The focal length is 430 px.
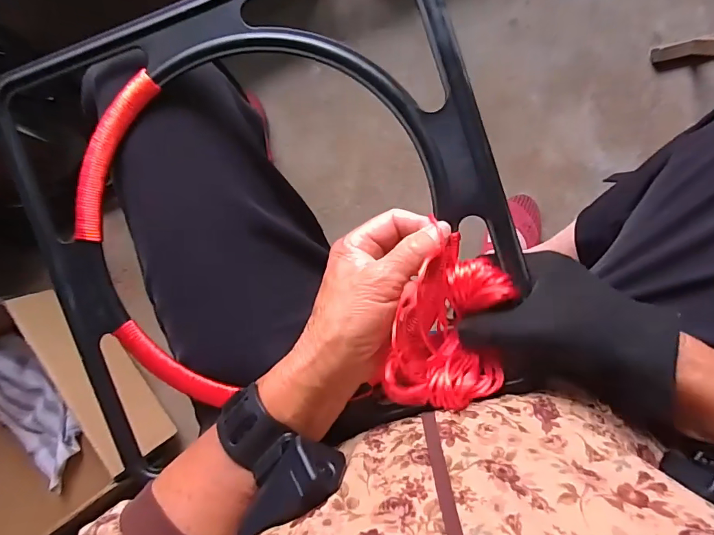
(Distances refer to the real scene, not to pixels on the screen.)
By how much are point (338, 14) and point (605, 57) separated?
49.8 cm

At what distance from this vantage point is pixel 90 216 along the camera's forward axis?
312mm

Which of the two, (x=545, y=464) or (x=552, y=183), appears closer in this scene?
(x=545, y=464)

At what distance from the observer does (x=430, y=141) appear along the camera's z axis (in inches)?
11.08

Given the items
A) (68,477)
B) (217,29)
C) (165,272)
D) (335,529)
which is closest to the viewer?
(335,529)

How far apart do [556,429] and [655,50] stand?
2.572 ft

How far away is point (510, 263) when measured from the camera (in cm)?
28.1

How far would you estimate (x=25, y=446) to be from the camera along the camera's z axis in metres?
0.863

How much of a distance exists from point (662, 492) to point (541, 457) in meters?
0.051

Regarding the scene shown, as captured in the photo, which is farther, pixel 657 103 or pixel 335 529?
pixel 657 103

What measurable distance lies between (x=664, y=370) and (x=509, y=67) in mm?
702

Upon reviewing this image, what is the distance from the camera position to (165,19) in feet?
0.951

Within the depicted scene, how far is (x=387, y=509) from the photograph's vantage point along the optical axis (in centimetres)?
21.4

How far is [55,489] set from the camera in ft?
2.671

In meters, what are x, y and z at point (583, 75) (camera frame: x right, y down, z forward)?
(0.411, -0.350, 0.766)

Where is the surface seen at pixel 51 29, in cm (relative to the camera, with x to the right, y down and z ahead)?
(-48.6, -37.9, 66.7)

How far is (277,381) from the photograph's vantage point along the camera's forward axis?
0.267 meters

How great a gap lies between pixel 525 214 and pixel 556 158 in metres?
0.129

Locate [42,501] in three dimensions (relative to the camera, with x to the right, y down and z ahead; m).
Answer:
(-0.583, 0.433, 0.799)

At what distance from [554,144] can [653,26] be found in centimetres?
27.2

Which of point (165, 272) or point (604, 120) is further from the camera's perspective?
point (604, 120)

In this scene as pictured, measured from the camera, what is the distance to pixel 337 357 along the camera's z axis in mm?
261

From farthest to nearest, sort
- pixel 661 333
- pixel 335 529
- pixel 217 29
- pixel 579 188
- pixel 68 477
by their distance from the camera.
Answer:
pixel 68 477 → pixel 579 188 → pixel 217 29 → pixel 661 333 → pixel 335 529
